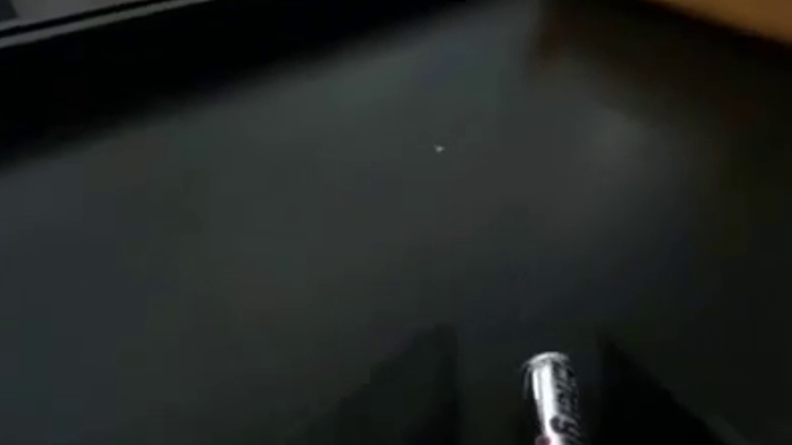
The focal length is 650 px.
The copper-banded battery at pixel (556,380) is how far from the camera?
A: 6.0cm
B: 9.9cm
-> B
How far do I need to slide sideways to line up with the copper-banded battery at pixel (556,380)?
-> 0.3cm to the right
